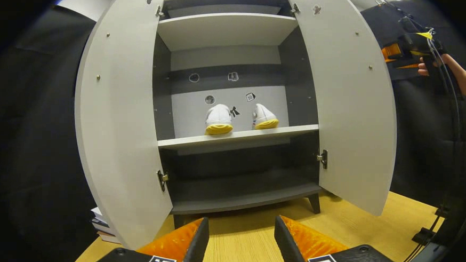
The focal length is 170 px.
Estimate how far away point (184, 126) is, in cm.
65.7
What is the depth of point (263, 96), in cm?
69.2
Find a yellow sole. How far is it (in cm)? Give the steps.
Pixel: (215, 129)
Opposite edges: (205, 129), (231, 129)
Apparent size = 231 - 205 = 26 px
Physical size: about 6.2 cm
Depth = focal length * physical size / apparent size = 170 * 6.2 / 26 = 40.5 cm
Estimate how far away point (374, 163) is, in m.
0.281
